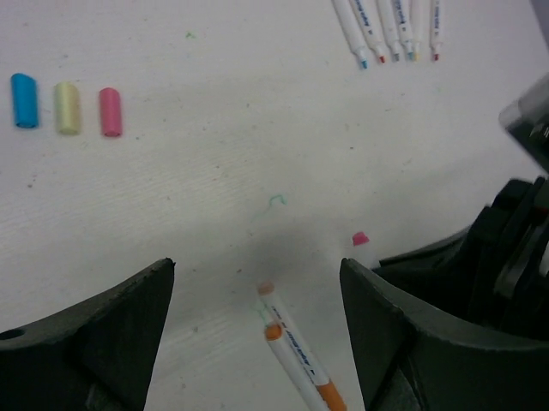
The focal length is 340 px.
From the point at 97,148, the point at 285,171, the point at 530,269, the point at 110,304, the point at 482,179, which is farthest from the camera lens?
the point at 482,179

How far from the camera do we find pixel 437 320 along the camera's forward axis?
0.08 m

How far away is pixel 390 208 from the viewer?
12.95 inches

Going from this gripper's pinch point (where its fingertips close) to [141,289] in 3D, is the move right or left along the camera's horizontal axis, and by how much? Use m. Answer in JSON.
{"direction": "left", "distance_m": 0.037}

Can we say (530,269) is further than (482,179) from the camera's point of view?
No

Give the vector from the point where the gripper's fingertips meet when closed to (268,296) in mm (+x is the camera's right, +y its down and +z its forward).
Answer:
(0, 44, 111)

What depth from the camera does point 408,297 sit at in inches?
3.87

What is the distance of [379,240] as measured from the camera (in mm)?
317

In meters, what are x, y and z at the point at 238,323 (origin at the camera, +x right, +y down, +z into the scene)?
(-0.031, 0.085, 0.245)

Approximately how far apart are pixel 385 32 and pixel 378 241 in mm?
230

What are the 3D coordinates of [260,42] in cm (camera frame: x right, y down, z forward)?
(-1.7, -14.5, 29.0)

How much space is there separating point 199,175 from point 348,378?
207 mm

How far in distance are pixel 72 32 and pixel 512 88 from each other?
53.2cm

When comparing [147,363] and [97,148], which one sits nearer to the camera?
[147,363]

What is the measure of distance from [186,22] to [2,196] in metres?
0.18

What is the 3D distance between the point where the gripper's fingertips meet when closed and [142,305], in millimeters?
55

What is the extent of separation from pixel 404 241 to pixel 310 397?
168 millimetres

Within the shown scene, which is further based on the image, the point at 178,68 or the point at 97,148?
the point at 178,68

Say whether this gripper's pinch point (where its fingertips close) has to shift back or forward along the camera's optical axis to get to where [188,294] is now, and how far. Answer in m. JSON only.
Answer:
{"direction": "forward", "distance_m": 0.084}

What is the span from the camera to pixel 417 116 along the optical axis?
1.205ft

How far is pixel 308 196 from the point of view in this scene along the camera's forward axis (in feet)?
0.95

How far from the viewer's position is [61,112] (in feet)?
0.69

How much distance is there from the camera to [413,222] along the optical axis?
1.119ft

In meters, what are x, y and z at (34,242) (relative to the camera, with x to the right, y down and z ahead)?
(-0.146, 0.021, 0.197)

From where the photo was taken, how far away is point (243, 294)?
25.0 centimetres

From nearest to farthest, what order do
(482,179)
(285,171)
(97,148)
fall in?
(97,148) < (285,171) < (482,179)

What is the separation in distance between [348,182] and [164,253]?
0.569 ft
